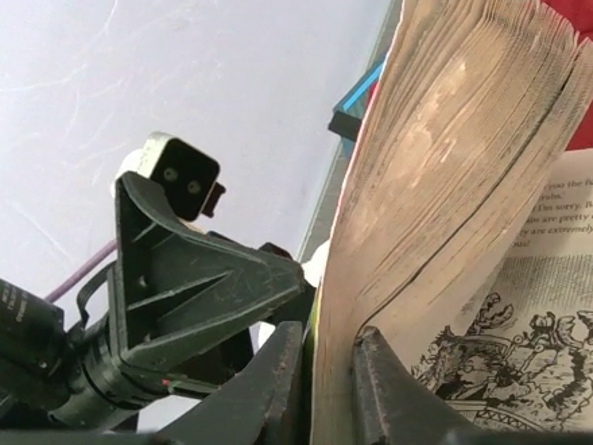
Comparing the point at (47,390) with the point at (70,116), the nearer to the camera is the point at (47,390).
Along the camera's viewing axis, the point at (324,82) is 83.6 centimeters out.
The distance from the camera to the point at (231,205) exceeds that to the point at (138,250) by 51.4 centimeters.
